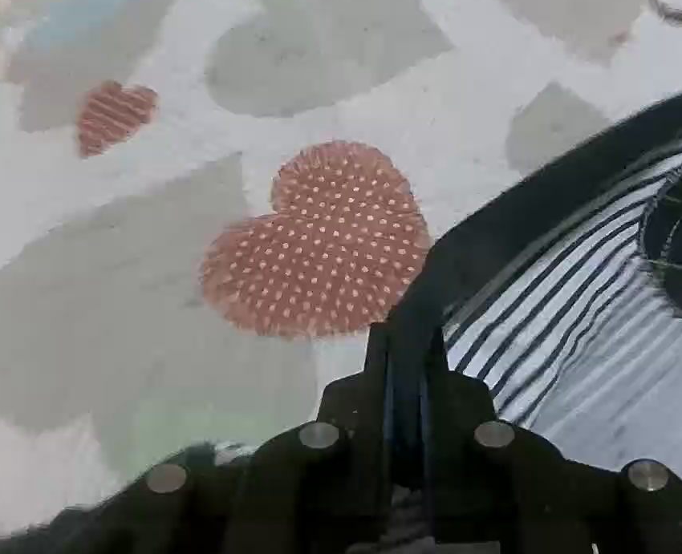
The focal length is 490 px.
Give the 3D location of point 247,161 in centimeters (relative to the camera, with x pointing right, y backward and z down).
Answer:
(-4.1, -20.4, -4.8)

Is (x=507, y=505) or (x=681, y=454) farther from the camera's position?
(x=681, y=454)

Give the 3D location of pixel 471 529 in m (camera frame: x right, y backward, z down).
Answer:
(0.018, -0.066, 0.039)

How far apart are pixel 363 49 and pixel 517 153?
0.092 metres

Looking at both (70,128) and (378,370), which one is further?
(70,128)

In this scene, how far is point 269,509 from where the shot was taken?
2.59 inches

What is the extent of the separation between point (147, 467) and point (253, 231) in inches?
3.91

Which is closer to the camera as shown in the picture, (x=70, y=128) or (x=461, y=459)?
(x=461, y=459)

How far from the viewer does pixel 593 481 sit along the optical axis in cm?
6.6

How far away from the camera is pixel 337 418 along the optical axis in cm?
8.8

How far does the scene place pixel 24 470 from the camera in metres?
0.154

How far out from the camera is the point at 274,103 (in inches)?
8.43

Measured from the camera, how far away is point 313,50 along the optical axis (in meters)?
0.224

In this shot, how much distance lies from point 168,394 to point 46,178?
0.395ft

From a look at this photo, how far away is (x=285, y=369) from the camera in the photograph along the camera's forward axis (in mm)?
171

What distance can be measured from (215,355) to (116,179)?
3.65 inches

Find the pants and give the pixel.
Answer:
(578, 303)

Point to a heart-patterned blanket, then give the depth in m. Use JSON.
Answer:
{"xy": [153, 183], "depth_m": 0.201}

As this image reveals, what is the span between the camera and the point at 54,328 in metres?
0.176
